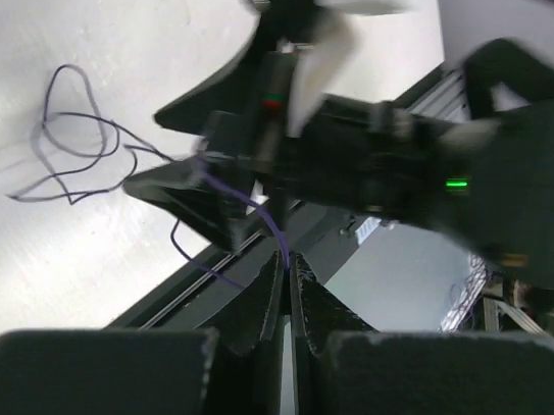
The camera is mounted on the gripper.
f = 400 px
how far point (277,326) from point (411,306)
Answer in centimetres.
76.3cm

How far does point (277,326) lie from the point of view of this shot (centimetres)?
7.9cm

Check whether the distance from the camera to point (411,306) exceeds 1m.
nope

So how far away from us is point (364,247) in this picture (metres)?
0.628m

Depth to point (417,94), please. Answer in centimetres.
68.2cm

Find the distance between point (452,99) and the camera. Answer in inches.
30.2in

